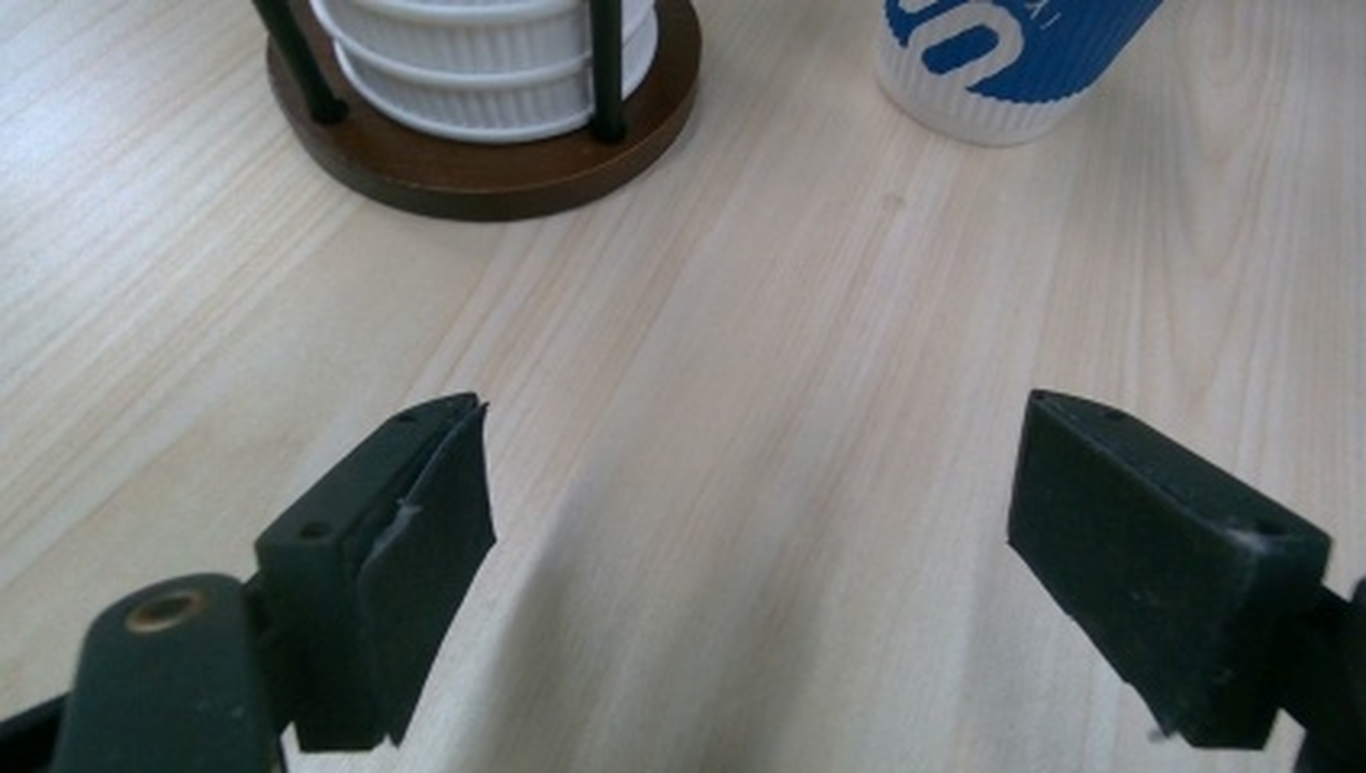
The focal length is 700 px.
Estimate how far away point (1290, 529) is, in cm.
5.8
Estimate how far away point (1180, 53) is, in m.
0.221
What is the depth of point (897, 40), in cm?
18.0
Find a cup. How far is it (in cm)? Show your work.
Location: (987, 62)
Edge pixels: (881, 72), (1103, 72)
Size in the image = 1103 - 881 = 222 px
Physical size ~ 5.3 cm
Distance from the camera = focal length * physical size / size in the image = 700 * 5.3 / 222 = 16.7 cm
